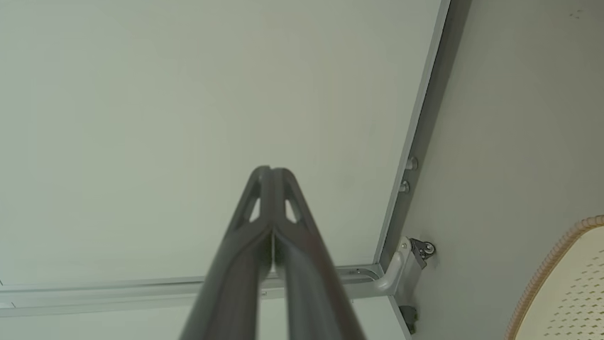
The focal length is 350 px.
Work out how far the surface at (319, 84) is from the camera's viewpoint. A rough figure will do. Somewhere near 76 centimeters.
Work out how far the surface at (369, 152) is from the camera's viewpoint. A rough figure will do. Somewhere near 89 centimeters.
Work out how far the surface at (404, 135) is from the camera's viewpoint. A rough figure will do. Somewhere near 88 centimeters.
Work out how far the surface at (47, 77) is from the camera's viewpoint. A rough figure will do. Somewhere near 64 centimeters.
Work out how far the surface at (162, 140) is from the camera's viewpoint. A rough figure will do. Somewhere near 77 centimeters.
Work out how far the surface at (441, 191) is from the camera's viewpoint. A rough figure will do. Somewhere near 89 centimeters.
